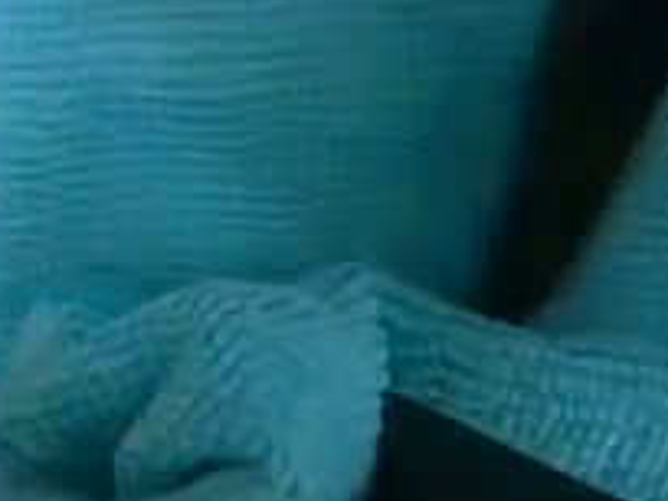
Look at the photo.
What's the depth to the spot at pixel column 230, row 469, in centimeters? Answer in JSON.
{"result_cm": 9.7}
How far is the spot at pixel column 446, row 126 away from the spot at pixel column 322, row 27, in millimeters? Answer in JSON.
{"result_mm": 17}
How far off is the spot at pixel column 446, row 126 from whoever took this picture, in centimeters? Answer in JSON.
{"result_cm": 12.0}
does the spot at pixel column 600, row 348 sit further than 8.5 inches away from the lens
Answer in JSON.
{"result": false}
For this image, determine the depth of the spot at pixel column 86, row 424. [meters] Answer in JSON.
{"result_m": 0.101}
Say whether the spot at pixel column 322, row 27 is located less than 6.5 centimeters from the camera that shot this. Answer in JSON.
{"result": false}
